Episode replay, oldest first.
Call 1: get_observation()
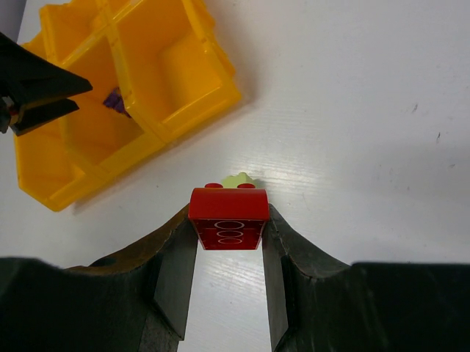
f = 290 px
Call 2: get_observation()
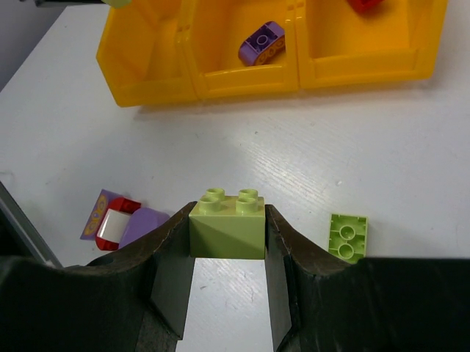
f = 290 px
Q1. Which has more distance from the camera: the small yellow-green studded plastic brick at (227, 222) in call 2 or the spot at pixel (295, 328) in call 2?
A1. The small yellow-green studded plastic brick at (227, 222) in call 2

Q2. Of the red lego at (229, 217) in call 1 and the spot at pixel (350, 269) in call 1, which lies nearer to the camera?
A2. The spot at pixel (350, 269) in call 1

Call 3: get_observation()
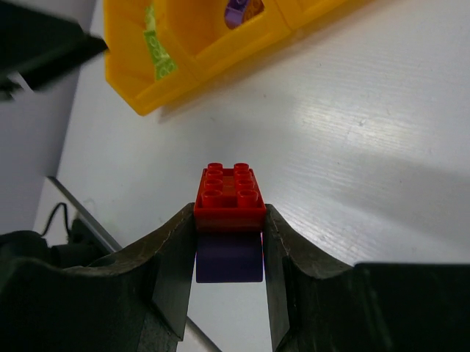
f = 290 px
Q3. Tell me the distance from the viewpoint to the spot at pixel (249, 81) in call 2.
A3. 0.313 m

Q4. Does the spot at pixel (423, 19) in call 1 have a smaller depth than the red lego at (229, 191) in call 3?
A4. No

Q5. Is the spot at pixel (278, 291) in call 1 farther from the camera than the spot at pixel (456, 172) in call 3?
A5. No

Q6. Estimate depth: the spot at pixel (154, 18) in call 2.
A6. 0.433 m

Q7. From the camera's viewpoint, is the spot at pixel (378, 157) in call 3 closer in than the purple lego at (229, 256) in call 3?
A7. No

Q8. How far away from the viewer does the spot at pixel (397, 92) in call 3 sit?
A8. 0.228 m

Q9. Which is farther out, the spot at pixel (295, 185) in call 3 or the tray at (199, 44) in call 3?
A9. The tray at (199, 44) in call 3

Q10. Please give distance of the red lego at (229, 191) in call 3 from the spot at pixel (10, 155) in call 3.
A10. 0.681 m

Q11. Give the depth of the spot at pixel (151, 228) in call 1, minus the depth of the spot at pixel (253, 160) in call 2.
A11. 0.085 m

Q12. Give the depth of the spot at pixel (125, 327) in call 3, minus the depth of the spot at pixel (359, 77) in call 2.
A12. -0.215 m

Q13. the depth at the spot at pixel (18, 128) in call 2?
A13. 0.490 m

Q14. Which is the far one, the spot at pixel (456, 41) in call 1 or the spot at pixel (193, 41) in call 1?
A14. The spot at pixel (193, 41) in call 1

